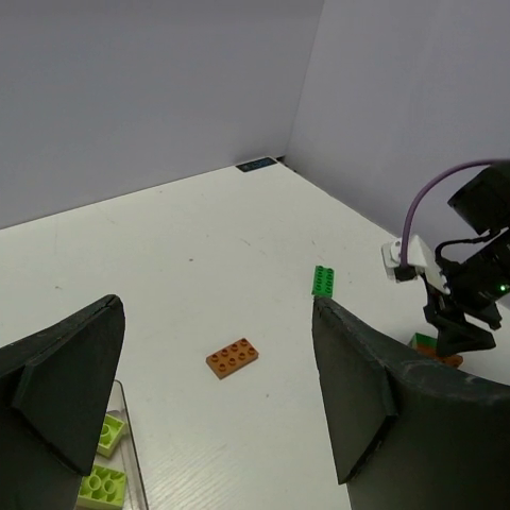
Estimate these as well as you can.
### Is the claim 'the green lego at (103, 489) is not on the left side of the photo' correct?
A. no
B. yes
A

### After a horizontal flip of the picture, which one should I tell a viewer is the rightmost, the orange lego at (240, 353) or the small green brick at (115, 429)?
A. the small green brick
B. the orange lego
A

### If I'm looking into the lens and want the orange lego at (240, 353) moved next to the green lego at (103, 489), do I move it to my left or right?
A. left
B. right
B

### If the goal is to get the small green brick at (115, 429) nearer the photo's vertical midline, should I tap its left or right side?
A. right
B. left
B

